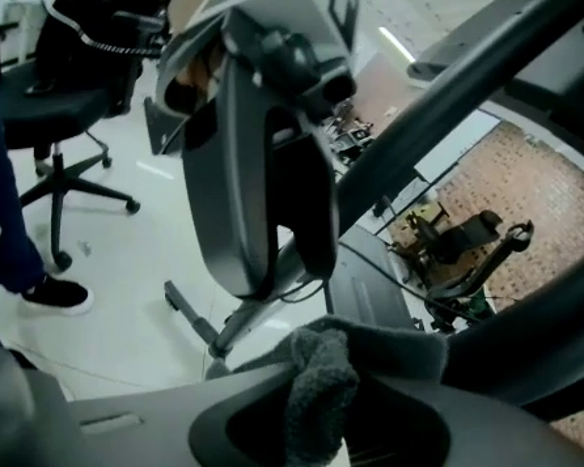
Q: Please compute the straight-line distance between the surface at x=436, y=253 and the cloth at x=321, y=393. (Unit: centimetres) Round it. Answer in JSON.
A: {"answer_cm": 243}
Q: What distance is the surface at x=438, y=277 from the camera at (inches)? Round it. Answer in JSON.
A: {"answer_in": 82}
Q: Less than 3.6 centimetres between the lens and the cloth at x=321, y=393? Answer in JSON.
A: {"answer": false}
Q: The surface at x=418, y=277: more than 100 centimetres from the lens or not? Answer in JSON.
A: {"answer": true}
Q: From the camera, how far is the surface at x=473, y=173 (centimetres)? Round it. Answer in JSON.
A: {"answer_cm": 214}
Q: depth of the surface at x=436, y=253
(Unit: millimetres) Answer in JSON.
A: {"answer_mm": 1870}
